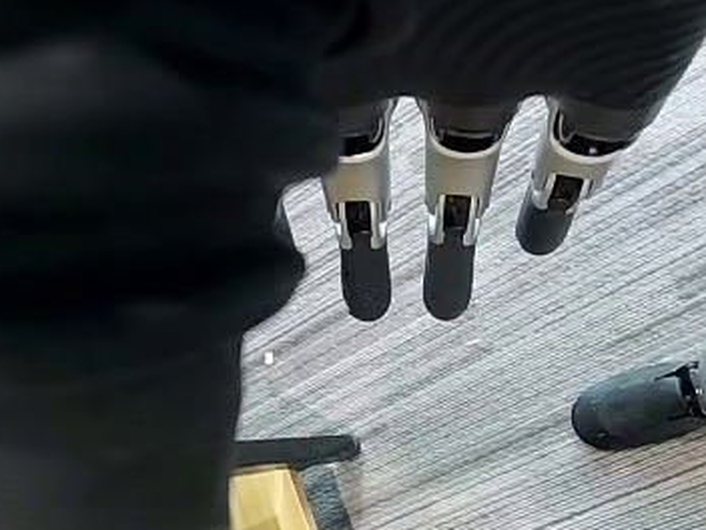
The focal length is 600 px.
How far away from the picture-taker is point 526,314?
56.4 cm

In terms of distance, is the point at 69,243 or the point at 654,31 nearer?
the point at 69,243

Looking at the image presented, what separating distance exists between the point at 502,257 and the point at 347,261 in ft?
1.458

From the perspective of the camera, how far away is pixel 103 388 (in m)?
0.050

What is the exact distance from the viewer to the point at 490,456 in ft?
1.816

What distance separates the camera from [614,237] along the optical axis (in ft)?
1.762

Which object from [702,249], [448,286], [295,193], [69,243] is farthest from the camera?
[295,193]

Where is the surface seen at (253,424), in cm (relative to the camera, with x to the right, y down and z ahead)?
(-11.4, 18.4, 69.6)

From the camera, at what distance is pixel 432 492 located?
575 mm

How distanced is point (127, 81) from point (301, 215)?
67.1 cm

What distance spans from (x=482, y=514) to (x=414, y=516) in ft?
0.236

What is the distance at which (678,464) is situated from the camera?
47.3cm

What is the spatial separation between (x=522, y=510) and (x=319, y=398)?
248mm

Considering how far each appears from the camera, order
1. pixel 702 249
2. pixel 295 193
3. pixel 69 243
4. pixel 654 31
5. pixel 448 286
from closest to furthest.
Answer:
pixel 69 243 < pixel 654 31 < pixel 448 286 < pixel 702 249 < pixel 295 193

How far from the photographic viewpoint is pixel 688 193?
51.3 cm

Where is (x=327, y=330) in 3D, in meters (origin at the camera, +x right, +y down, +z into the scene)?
(-0.027, 0.072, 0.669)

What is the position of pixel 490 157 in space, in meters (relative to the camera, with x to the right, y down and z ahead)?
(0.030, -0.023, 0.131)

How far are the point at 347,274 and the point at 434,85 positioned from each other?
9.8 centimetres

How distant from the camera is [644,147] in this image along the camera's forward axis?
54.0 centimetres

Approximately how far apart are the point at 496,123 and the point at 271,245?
61mm

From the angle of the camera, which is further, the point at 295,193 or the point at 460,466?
the point at 295,193

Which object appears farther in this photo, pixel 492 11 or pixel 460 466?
pixel 460 466

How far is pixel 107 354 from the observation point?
49 millimetres
